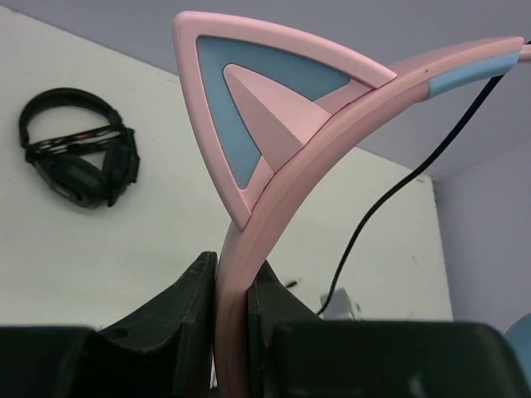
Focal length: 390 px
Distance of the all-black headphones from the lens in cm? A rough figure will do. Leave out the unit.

53

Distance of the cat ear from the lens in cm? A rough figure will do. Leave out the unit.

10

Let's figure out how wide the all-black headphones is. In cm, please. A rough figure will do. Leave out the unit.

20

